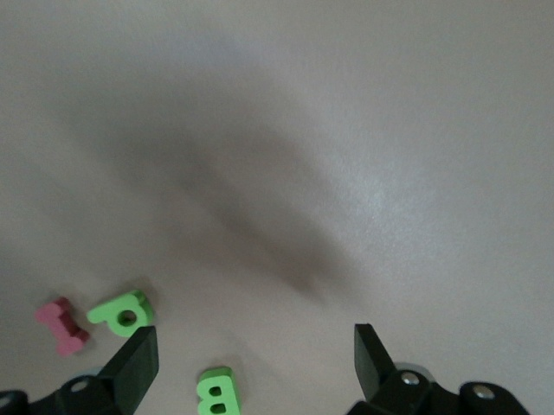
In camera coordinates, the red letter near (61, 327) has a depth of 7.6 inches.
The depth of the spot at pixel (137, 50) is 6.9 inches.
The distance between the lens and the spot at pixel (446, 27) is 6.8 inches.
The camera depth at the spot at pixel (361, 184) is 7.3 inches.
The photo places the spot at pixel (223, 121) at a depth of 7.1 inches.
The spot at pixel (299, 194) appears at a camera distance of 7.3 inches.
